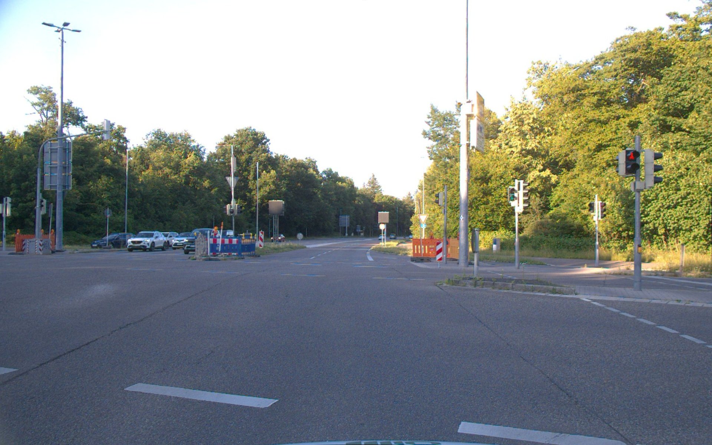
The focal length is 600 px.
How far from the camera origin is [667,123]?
1583 inches

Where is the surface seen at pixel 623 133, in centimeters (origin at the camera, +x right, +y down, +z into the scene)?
(1641, -511, 3756)

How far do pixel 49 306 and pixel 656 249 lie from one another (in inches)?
1284

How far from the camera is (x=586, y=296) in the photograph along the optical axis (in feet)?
41.7

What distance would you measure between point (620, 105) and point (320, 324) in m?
42.4

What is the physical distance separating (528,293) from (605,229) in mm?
27947

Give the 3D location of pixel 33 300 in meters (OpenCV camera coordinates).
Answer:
(-6.57, 1.55, 11.98)

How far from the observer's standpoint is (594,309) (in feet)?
35.3

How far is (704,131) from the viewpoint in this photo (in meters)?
33.6

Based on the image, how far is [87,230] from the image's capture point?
64.6 metres

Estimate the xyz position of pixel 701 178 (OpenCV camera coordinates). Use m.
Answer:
(18.39, -2.10, 32.48)

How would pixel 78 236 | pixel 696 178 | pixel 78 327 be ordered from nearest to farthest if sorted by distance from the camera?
1. pixel 78 327
2. pixel 696 178
3. pixel 78 236

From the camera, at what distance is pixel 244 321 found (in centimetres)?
930

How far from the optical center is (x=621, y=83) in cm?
4392

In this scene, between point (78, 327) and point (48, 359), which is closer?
point (48, 359)

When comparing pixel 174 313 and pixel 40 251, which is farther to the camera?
pixel 40 251

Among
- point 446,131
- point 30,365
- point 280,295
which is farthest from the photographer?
point 446,131

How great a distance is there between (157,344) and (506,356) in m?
4.30

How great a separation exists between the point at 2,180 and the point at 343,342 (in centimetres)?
5728

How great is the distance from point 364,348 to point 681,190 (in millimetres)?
30976

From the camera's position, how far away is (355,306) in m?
10.9

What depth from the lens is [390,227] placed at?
2547 inches
